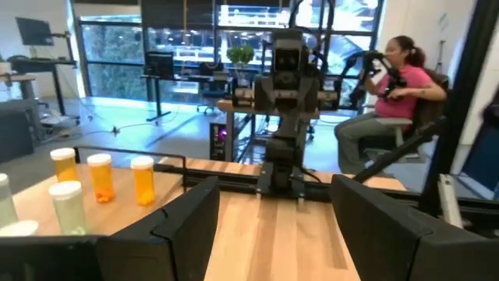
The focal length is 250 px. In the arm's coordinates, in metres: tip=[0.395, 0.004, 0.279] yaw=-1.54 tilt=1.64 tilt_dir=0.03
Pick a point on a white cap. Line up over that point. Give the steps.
White cap: at (63, 153)
Where the gripper would land: below the image
Offset right in the image: about -0.258 m
Offset up in the image: about 0.216 m
Image right, in the arm's axes = (cos(yaw), sin(yaw)) = (cos(-1.54), sin(-1.54)) = (0.031, -1.000)
Image up, in the arm's axes = (-sin(yaw), cos(yaw)) = (1.000, 0.031)
Move = offset right * image right + offset up * image up = -0.258 * (0.031, -1.000) + 0.216 * (1.000, 0.031) = (0.208, 0.265) m
Target = tip + move = (0.395, 0.004) + (0.208, 0.265) = (0.603, 0.269) m
Length of the move = sqrt(0.208^2 + 0.265^2) = 0.337 m
Lined up already (within 0.02 m)? 0.337 >= 0.02, so no
